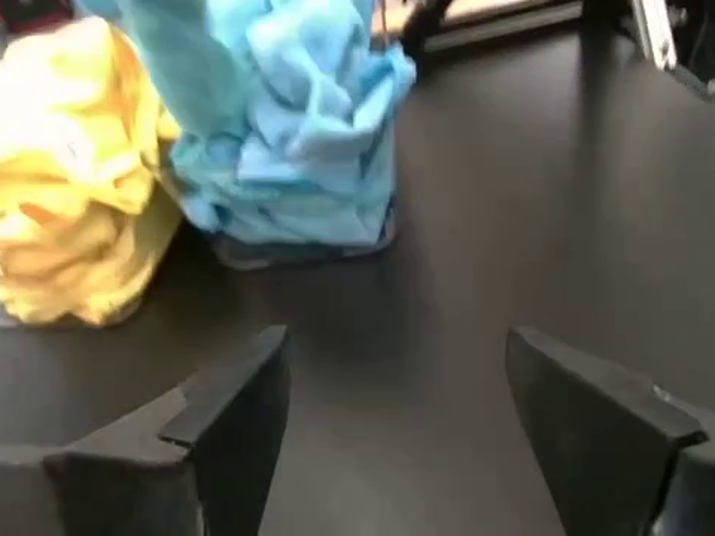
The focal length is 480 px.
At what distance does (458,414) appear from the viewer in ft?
0.87

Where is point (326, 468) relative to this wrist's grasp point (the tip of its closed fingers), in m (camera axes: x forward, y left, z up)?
(0.150, 0.026, -0.088)

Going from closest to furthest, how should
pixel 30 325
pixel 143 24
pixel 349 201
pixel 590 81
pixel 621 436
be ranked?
pixel 621 436, pixel 143 24, pixel 349 201, pixel 30 325, pixel 590 81

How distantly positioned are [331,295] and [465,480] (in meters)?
0.15

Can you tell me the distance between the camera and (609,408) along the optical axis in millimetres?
68

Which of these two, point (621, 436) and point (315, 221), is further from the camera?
point (315, 221)

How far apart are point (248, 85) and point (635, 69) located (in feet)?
1.26

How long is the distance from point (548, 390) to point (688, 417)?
0.02 metres

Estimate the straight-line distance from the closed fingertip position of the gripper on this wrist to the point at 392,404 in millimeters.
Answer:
178

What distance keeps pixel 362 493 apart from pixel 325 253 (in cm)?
17.5

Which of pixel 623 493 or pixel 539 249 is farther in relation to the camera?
pixel 539 249

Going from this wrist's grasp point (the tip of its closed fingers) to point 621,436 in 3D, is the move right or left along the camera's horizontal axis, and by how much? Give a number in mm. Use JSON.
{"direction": "right", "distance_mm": 27}

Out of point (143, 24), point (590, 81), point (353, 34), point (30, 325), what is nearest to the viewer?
point (143, 24)

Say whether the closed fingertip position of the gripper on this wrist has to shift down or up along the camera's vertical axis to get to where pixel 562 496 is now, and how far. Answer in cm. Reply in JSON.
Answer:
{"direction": "down", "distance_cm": 2.0}

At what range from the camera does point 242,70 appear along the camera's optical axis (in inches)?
10.79

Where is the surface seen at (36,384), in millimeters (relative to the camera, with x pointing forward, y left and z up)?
(334, 225, -82)

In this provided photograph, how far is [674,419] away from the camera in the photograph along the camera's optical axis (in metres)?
0.06

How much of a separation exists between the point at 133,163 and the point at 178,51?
89 millimetres

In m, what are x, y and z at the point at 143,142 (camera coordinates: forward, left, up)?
(0.326, 0.145, 0.085)

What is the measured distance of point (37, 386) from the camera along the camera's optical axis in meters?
0.33

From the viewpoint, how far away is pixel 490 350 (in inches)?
11.36

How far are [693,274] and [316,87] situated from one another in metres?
0.26

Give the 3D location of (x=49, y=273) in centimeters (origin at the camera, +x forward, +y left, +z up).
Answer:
(33.5, 21.5, -0.4)

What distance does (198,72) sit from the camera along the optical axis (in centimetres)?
26.0

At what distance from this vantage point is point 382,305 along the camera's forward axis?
0.33 metres

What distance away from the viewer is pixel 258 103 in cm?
28.5

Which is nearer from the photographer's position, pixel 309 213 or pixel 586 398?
pixel 586 398
